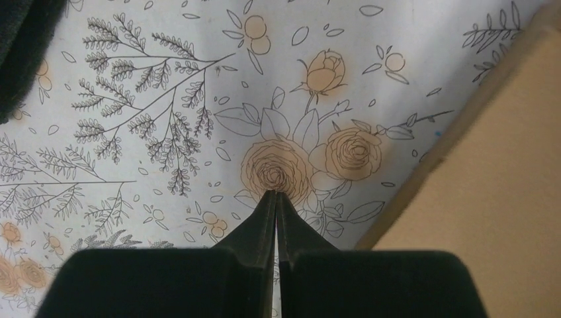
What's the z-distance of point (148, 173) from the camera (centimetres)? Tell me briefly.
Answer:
The distance between the lens and point (148, 173) is 17.2 centimetres.
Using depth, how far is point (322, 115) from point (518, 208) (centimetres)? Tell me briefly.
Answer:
In the real scene, point (322, 115) and point (518, 208) are separated by 9.4 centimetres, point to point.
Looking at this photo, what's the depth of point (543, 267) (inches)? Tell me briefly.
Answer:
Measured from the camera, point (543, 267) is 5.0 inches away.
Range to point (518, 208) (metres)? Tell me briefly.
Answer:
Point (518, 208) is at a depth of 0.121 metres.
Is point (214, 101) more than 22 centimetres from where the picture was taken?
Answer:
No.
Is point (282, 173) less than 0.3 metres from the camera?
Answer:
Yes.
